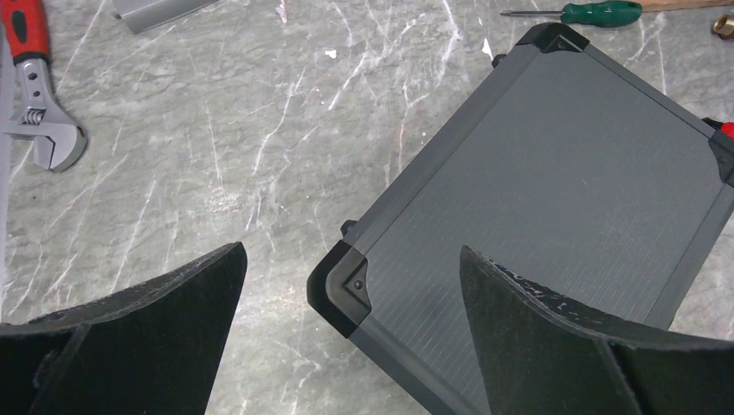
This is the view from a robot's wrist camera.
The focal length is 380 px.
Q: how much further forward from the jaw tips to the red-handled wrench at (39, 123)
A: 20.3 cm more.
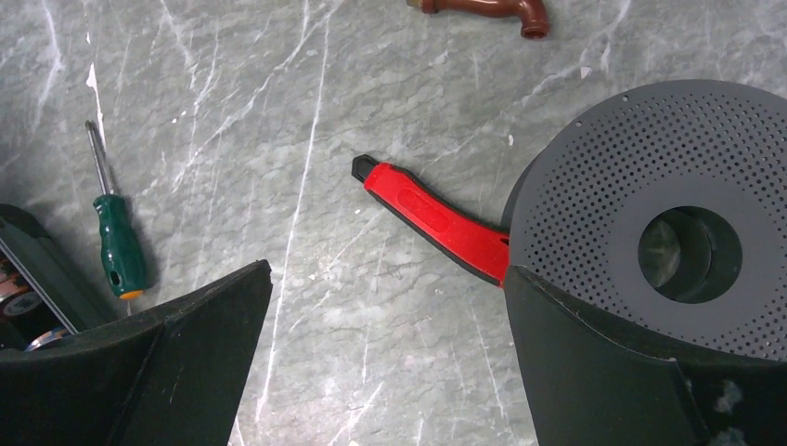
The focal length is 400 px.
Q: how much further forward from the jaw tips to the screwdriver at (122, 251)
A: 10.5 cm more.
